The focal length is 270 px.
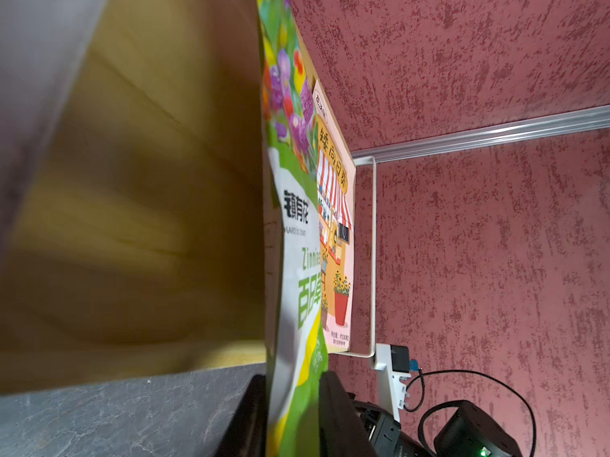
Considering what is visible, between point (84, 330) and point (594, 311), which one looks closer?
point (84, 330)

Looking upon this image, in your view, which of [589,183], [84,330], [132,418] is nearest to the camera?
[84,330]

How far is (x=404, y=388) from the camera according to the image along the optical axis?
1.154 feet

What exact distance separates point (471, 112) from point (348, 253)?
1.943 ft

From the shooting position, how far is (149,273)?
0.076 metres

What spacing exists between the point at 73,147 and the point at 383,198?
2.606 feet

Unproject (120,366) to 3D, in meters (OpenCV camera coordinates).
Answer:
(-0.047, 0.033, 0.068)

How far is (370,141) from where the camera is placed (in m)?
0.795

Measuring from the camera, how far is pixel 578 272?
1.959 ft

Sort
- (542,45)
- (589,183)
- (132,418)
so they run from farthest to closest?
(589,183)
(542,45)
(132,418)

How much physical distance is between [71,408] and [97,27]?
0.439m

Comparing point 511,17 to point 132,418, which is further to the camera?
point 511,17

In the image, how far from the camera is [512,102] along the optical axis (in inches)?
24.26

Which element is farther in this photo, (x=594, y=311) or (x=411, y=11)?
(x=594, y=311)

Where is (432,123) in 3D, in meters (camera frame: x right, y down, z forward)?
(0.317, -0.247, 0.700)

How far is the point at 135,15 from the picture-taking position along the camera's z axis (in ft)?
0.244

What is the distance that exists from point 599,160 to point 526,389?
493 millimetres

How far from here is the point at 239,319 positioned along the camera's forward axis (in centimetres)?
11.2

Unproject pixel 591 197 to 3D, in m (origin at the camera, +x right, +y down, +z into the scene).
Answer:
(0.621, -0.064, 0.618)

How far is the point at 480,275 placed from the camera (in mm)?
666

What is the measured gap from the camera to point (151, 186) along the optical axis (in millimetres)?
77

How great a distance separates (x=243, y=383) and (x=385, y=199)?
590mm

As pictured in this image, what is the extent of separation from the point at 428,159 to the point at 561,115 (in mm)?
280
